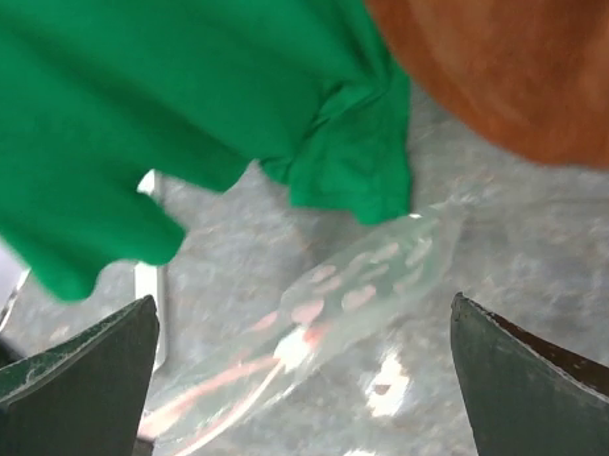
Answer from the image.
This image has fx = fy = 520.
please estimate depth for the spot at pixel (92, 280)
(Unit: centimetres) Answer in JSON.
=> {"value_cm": 43.7}
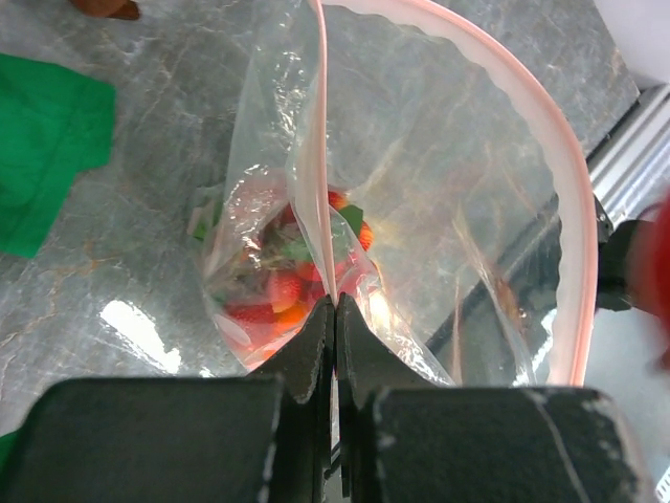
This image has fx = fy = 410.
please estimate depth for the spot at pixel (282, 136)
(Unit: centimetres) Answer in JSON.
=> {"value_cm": 42.6}
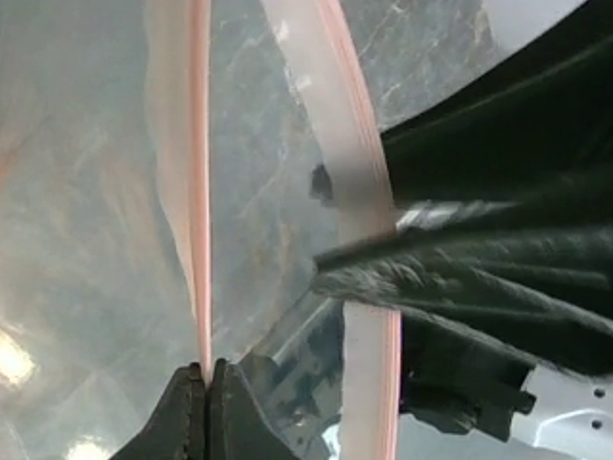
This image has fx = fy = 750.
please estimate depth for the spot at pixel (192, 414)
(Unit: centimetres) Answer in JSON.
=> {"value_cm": 11.4}
